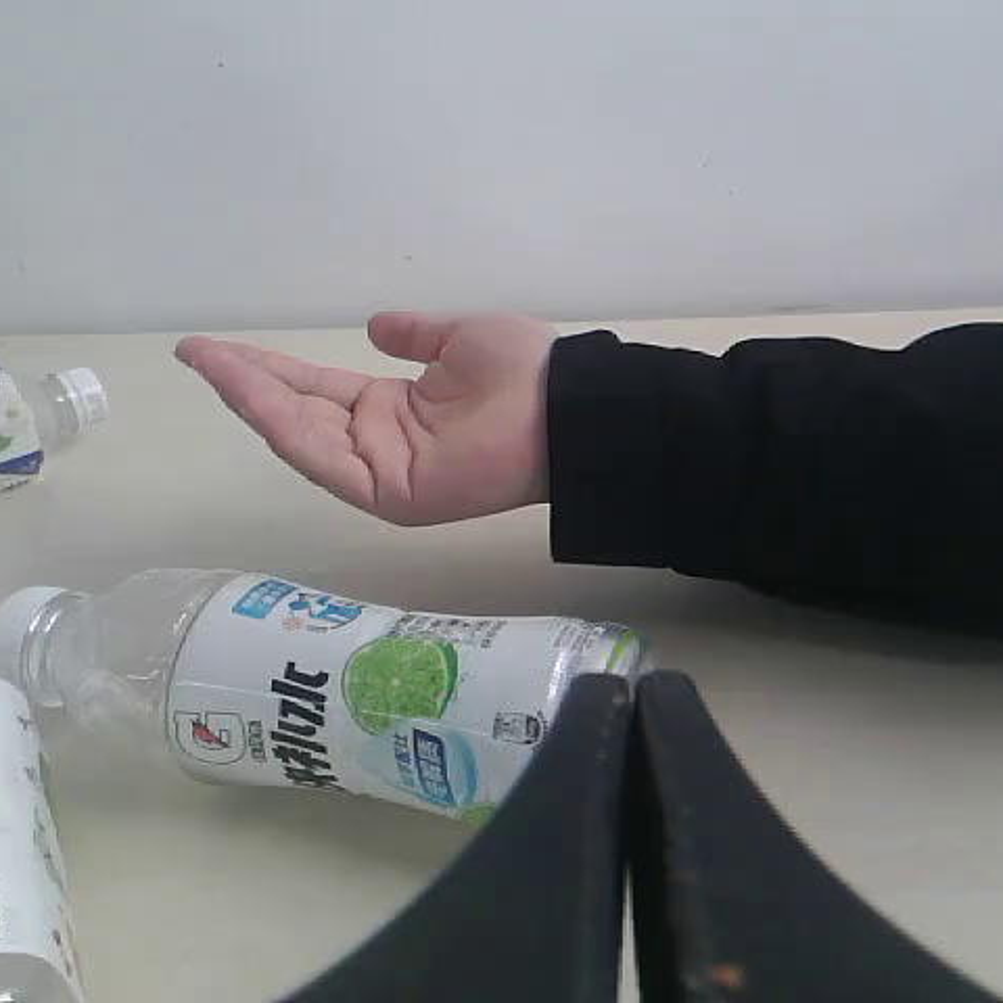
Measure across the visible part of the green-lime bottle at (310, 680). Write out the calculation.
Actual size ≈ 5.9 cm
Edges: (295, 787), (323, 592)
Apparent size = sqrt((323 - 295)^2 + (787 - 592)^2) = 197 px
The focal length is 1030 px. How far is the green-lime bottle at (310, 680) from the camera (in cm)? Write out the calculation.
Depth = focal length * actual size / apparent size = 1030 * 5.9 / 197 = 30.8 cm
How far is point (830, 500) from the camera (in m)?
0.35
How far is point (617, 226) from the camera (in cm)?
66.0
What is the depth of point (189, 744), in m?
0.32
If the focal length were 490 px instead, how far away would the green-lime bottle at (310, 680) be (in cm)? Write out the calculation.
Depth = focal length * actual size / apparent size = 490 * 5.9 / 197 = 14.7 cm
